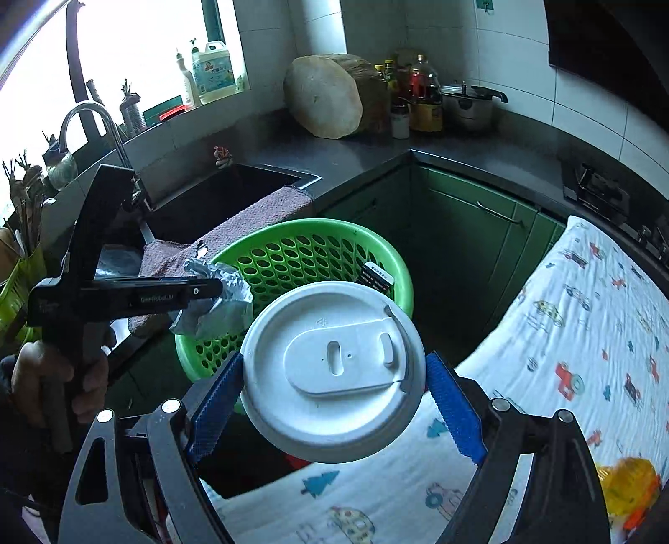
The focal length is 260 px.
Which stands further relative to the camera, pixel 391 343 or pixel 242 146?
pixel 242 146

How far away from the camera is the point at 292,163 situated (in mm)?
621

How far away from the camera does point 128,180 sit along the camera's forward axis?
0.121 m

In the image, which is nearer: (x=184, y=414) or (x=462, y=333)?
(x=184, y=414)

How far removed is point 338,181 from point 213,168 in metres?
0.464

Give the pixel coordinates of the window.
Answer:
(126, 55)

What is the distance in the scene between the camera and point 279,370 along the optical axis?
0.109 meters

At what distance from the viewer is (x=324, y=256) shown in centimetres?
38.7

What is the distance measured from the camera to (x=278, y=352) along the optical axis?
0.372 feet

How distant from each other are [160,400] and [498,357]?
531mm

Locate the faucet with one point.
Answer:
[116, 137]

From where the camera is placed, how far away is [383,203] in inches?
25.21

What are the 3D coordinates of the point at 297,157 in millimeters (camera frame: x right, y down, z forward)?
(-100, -351, 647)

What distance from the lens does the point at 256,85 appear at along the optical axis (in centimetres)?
68.4

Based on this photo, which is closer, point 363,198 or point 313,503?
point 313,503

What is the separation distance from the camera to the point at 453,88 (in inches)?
24.68

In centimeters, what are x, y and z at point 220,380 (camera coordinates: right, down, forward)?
(-4.4, 3.7, 8.8)

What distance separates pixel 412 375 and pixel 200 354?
24.5 centimetres

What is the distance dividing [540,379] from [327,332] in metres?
0.217
